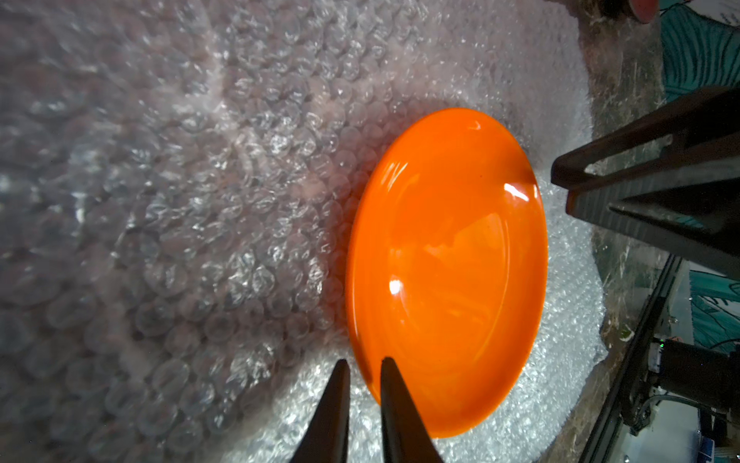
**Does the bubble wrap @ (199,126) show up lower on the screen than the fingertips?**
no

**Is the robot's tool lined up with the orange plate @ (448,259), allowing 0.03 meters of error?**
no

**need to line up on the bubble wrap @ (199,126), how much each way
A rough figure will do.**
0.06 meters to the left, then 0.08 meters up

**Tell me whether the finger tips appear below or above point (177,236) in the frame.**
below

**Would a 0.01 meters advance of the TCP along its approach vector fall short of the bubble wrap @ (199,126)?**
yes

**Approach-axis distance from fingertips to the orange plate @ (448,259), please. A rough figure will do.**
0.05 meters

